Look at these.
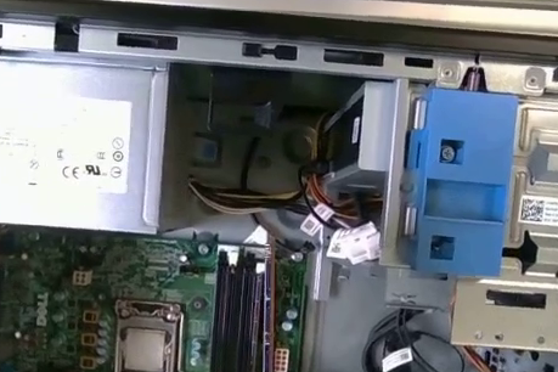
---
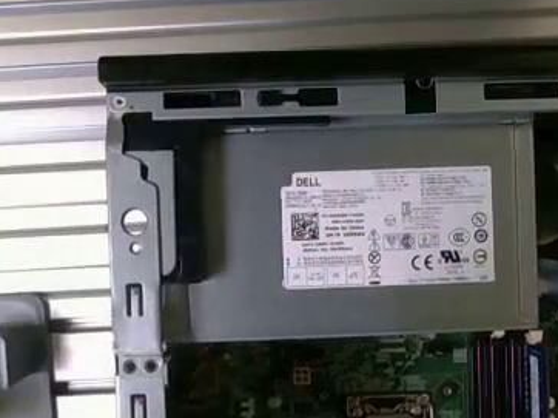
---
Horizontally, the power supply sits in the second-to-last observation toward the left.
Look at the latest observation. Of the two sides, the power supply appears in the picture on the right.
